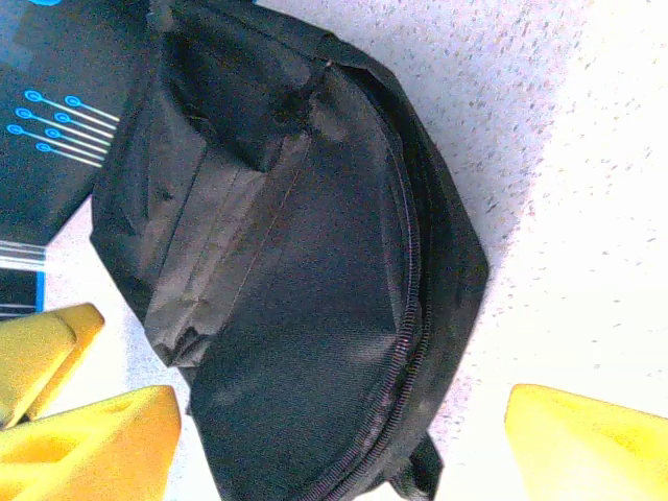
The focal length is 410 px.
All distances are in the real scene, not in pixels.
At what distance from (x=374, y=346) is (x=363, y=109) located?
0.428 ft

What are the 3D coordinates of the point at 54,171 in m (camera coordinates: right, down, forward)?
(-0.448, -0.132, 0.644)

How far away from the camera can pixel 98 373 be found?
1.846 feet

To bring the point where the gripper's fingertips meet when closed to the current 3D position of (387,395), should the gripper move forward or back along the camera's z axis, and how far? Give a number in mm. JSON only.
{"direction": "forward", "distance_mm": 96}

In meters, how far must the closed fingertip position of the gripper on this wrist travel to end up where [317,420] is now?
0.145

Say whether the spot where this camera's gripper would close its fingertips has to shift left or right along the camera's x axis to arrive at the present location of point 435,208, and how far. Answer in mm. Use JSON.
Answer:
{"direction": "right", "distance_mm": 48}

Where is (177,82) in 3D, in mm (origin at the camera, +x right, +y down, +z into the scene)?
(-124, -135, 318)

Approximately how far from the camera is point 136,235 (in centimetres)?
36.3

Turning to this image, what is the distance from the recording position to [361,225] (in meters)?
0.234

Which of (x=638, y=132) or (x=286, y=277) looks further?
(x=286, y=277)

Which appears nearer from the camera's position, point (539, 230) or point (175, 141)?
point (539, 230)

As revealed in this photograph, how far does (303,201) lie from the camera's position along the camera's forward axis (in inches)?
10.84

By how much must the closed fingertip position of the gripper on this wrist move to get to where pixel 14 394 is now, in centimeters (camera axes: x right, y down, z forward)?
(-11.3, 1.4, 4.8)

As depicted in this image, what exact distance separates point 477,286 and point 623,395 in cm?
8.5

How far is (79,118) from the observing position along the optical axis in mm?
567

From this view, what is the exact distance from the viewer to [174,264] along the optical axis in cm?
31.9

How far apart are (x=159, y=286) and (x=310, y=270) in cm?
14.3

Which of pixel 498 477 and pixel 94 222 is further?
pixel 94 222

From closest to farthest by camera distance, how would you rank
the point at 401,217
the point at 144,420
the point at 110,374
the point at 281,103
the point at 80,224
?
the point at 144,420 → the point at 401,217 → the point at 281,103 → the point at 110,374 → the point at 80,224

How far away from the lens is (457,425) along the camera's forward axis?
24.2 cm

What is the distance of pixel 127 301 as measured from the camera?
1.230 ft

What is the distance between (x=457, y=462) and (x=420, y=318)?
110 mm

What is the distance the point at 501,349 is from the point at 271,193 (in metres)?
0.179

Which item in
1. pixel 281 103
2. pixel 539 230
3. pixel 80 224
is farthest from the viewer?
pixel 80 224

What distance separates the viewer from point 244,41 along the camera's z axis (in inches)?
11.67

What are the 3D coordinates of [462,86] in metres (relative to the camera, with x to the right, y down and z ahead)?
(0.086, -0.113, 0.273)

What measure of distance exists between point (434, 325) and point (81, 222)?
701 millimetres
